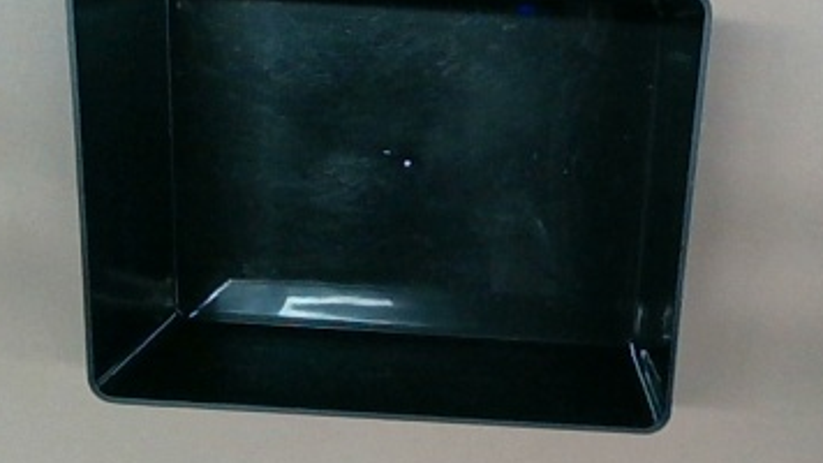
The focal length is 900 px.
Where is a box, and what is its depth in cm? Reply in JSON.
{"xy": [382, 193], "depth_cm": 56.6}
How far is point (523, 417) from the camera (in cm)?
49.8
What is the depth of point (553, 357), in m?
0.567
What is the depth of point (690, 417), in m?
0.594
